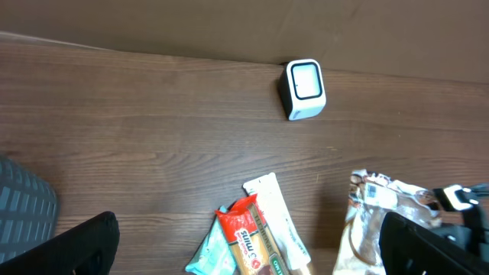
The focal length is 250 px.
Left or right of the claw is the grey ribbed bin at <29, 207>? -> left
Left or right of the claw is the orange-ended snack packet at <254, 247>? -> right
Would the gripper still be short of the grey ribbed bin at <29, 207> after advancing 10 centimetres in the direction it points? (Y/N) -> Y
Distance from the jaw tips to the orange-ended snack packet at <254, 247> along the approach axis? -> 0.247 metres
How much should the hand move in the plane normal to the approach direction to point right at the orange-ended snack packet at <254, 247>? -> 0.015 metres to the right, 0.307 metres down
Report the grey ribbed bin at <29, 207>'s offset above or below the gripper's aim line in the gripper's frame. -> 0.175 metres down
